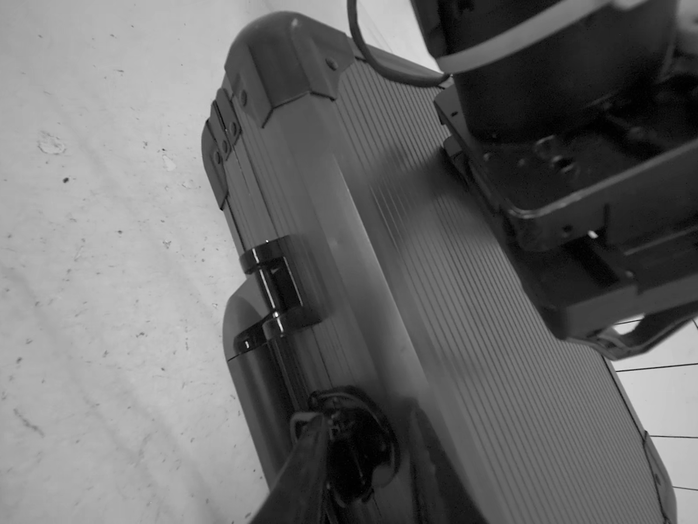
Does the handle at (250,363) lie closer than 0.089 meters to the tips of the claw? Yep
